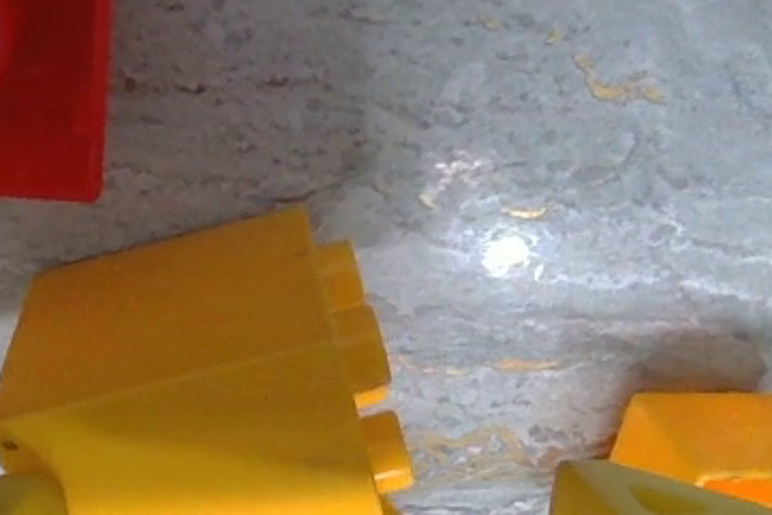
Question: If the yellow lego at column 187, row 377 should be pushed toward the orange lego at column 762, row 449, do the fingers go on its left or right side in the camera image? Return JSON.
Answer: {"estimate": "left"}

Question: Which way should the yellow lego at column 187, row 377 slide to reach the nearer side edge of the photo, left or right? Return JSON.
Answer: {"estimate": "left"}

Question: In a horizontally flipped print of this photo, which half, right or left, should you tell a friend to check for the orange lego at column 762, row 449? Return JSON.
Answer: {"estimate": "left"}

